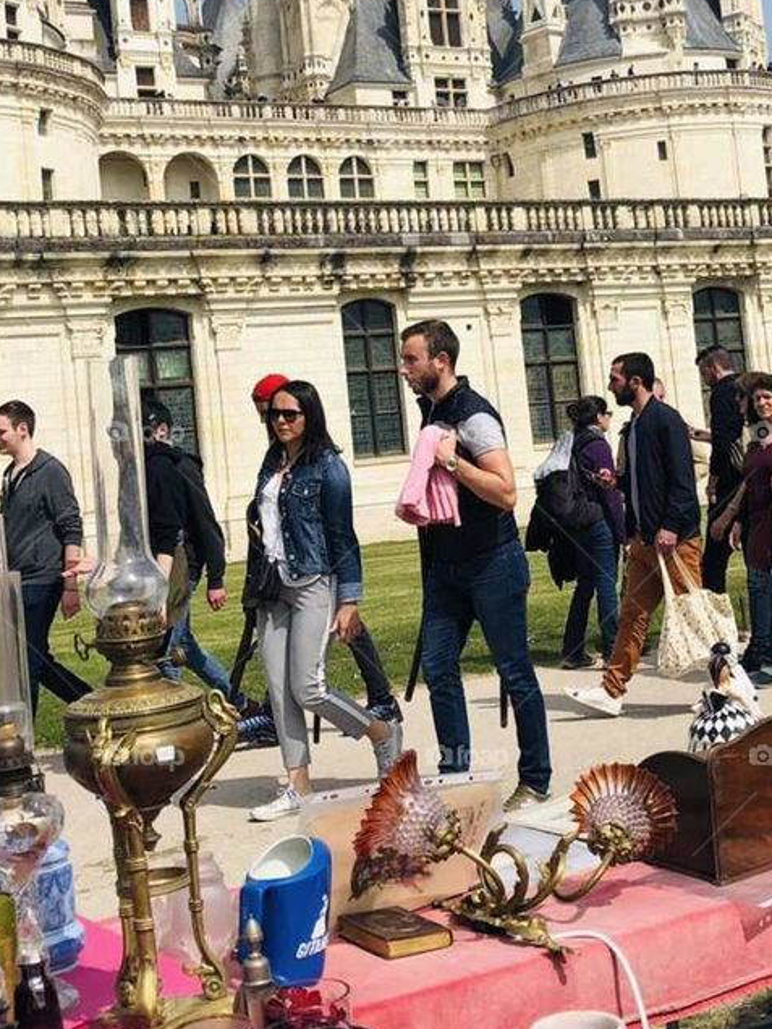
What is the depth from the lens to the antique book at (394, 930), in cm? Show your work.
Edge pixels: (339, 940), (448, 928)
Physical size across the view ≈ 21.4 cm
Size in the image = √((448 − 339)² + (940 − 928)²) = 110 px
Focal length ≈ 1450 px
Depth = focal length × physical size / size in the image = 1450 × 21.4 / 110 = 282.1 cm
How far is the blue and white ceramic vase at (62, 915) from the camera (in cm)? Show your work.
Edge pixels: (48, 848), (68, 972)
Physical size across the view ≈ 26.0 cm
Size in the image = √((68 − 48)² + (972 − 848)²) = 126 px
Depth = focal length × physical size / size in the image = 1450 × 26.0 / 126 = 299.2 cm
